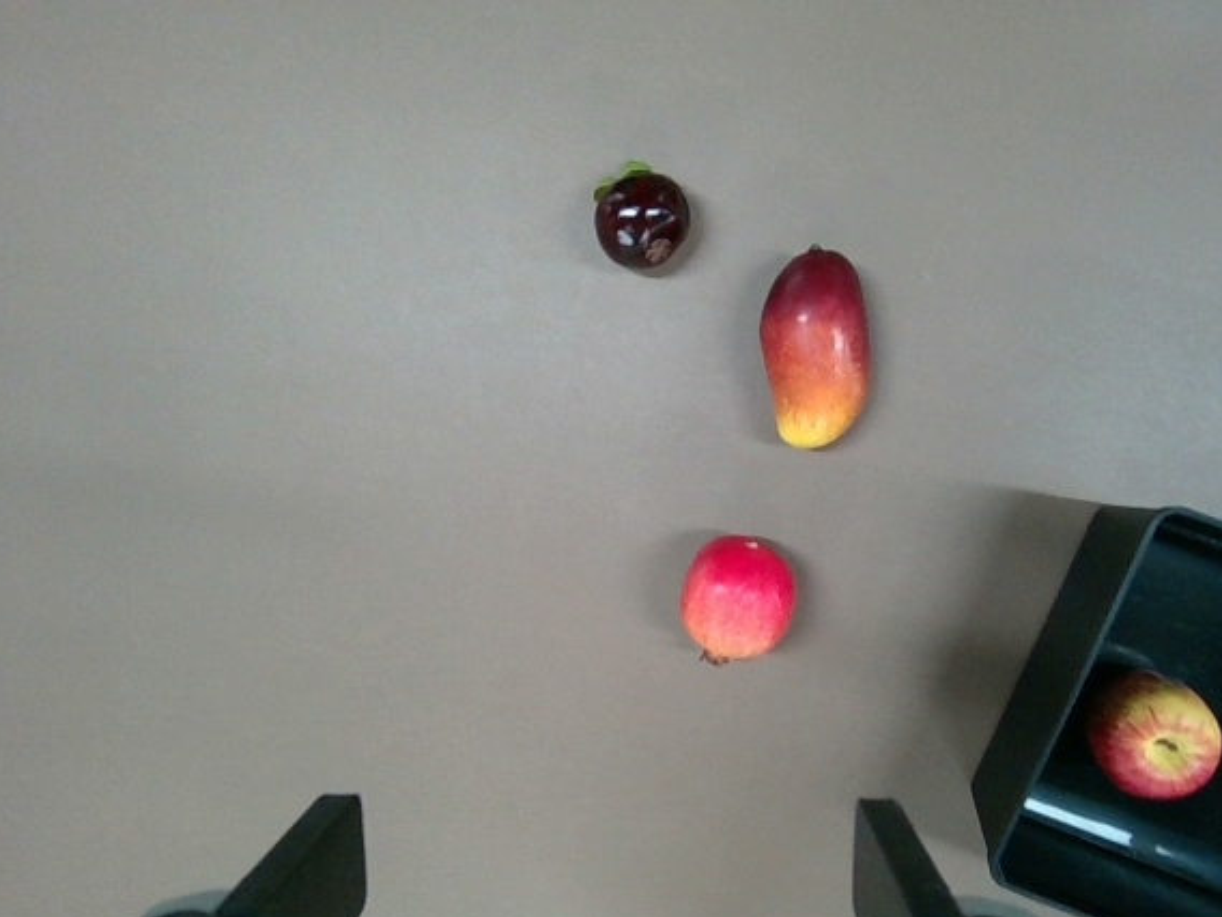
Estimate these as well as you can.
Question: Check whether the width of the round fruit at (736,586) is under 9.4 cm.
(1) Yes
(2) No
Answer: 1

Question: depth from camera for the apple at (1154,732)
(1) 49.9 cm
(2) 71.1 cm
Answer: 1

